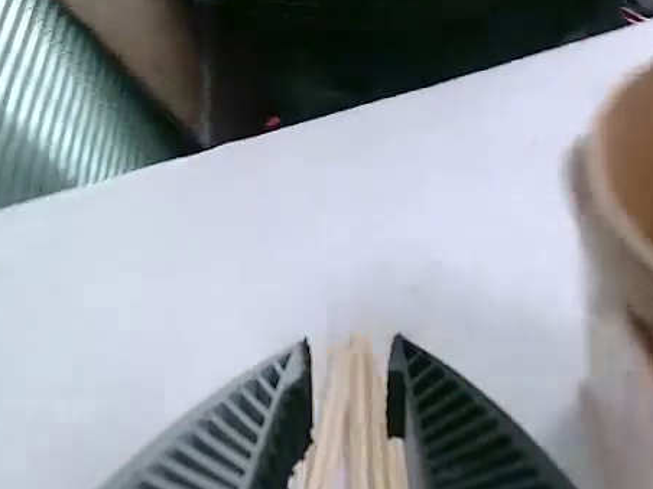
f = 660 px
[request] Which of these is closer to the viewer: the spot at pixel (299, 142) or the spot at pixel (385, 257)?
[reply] The spot at pixel (385, 257).
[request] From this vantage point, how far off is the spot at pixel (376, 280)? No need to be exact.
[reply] About 348 millimeters.
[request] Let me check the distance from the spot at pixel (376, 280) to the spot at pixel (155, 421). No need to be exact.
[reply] About 135 millimeters.
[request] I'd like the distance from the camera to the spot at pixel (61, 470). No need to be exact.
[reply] About 345 millimeters.
